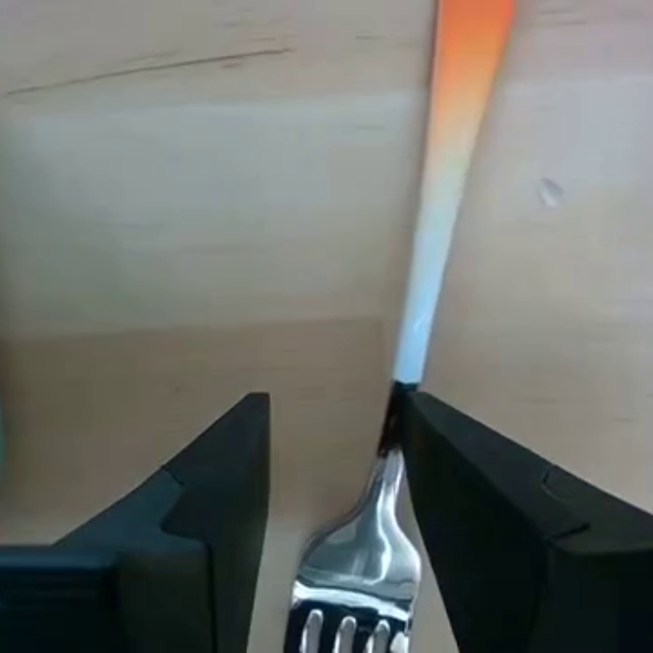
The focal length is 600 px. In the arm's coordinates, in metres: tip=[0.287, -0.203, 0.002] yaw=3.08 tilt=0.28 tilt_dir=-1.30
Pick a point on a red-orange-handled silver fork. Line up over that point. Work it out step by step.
Red-orange-handled silver fork: at (438, 216)
Where the gripper would land: (351, 410)
Offset right in the picture ≈ 0.017 m
Offset up in the picture ≈ 0.039 m
Picture right, in the arm's axes = (cos(yaw), sin(yaw)) = (cos(3.08), sin(3.08)) = (-0.998, 0.062)
Picture up, in the arm's axes = (-sin(yaw), cos(yaw)) = (-0.062, -0.998)
Move = offset right · picture right + offset up · picture up = 0.017 · (-0.998, 0.062) + 0.039 · (-0.062, -0.998) = (-0.019, -0.038) m
Goal = tip + move = (0.287, -0.203) + (-0.019, -0.038) = (0.268, -0.241) m
Length of the move = √((-0.019)² + (-0.038)²) = 0.042 m
Already lined up (within 0.02 m)? 0.042 ≥ 0.02, so no
